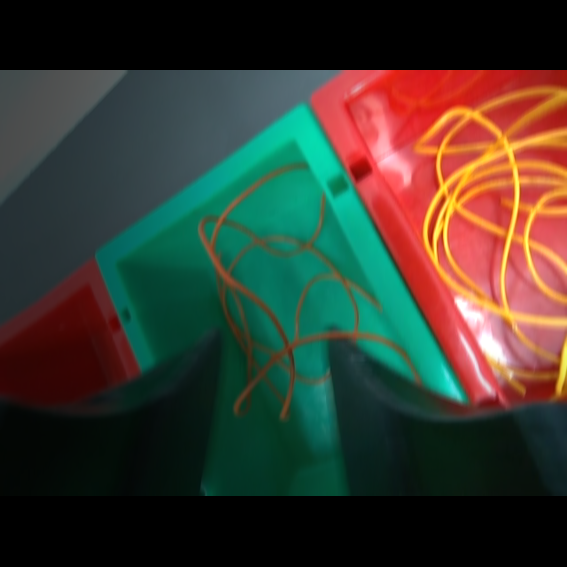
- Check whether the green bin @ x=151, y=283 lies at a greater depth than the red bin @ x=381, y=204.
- Yep.
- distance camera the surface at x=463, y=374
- 0.112 m.
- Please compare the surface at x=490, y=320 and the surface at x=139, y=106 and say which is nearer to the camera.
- The surface at x=490, y=320.
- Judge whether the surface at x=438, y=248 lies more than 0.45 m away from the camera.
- Nope.
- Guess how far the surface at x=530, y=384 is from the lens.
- 0.169 m.
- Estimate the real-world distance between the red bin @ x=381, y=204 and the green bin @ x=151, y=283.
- 0.120 m.
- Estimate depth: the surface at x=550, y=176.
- 0.156 m.
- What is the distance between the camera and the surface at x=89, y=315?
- 0.220 m.
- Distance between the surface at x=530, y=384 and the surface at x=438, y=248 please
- 0.080 m.
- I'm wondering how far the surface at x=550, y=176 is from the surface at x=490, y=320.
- 0.072 m.
